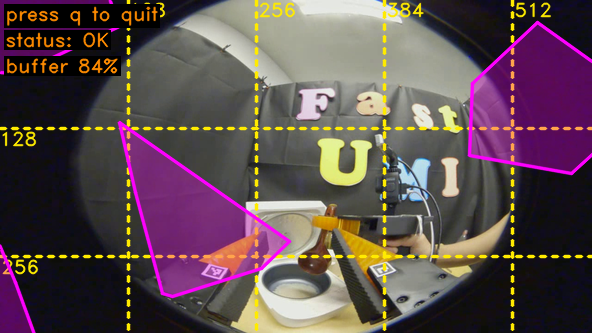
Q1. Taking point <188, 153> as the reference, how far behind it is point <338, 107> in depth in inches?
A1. 13.7 in

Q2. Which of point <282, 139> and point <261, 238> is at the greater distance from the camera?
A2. Point <282, 139>

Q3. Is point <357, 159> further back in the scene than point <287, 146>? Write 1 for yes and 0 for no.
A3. 0

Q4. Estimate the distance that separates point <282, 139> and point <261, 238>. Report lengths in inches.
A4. 37.9 in

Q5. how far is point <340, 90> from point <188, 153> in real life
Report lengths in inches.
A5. 45.6 in

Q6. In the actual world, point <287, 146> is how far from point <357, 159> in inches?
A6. 18.7 in

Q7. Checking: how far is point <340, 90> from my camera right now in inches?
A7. 38.8 in

